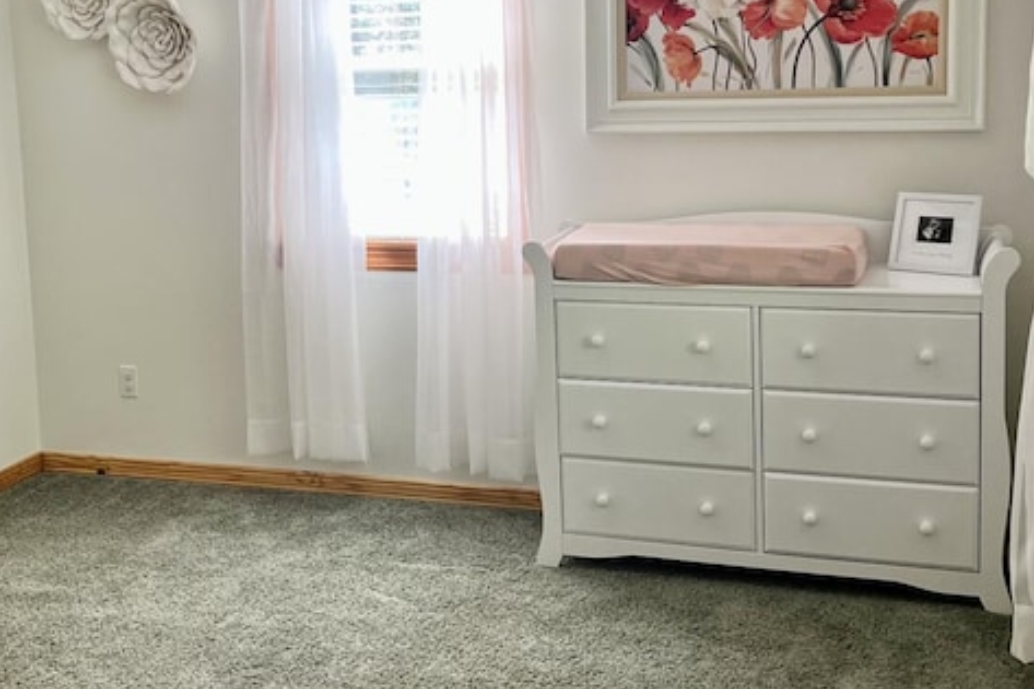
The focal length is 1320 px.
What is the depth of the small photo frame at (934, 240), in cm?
373.0
